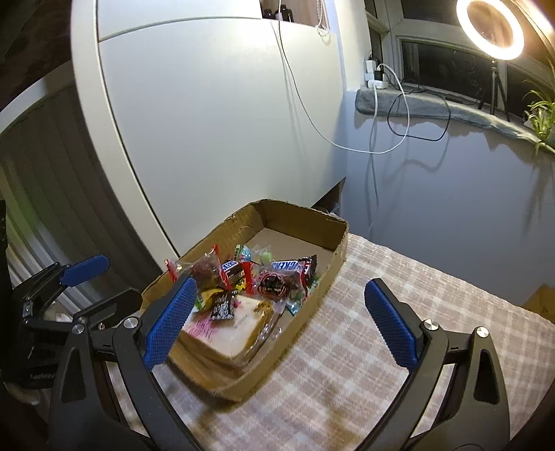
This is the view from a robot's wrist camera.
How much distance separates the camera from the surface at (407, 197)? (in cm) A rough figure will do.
62 centimeters.
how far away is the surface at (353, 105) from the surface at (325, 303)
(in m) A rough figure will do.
0.60 meters.
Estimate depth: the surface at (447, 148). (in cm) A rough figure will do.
44 centimeters.
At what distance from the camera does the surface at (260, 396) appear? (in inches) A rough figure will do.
7 inches.
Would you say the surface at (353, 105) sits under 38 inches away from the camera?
Yes.
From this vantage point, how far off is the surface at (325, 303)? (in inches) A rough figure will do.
10 inches.
